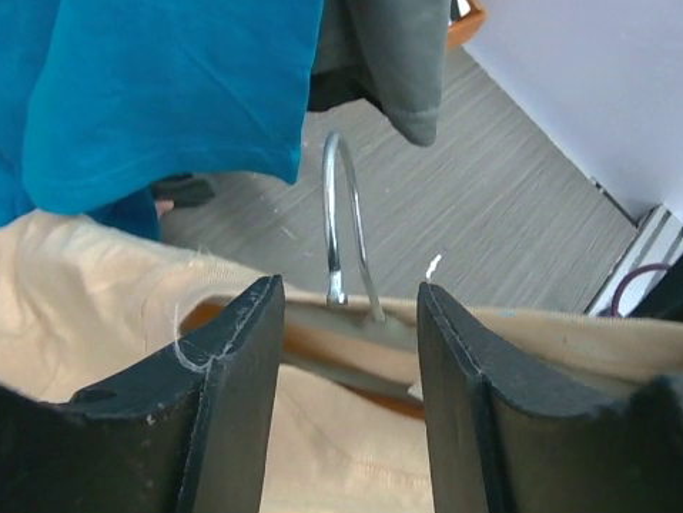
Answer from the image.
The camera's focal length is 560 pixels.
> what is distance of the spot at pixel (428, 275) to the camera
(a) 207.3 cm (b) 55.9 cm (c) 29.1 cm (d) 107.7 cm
b
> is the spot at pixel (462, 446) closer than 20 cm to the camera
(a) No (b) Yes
b
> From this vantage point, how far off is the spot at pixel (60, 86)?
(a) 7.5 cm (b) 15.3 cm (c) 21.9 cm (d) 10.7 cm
c
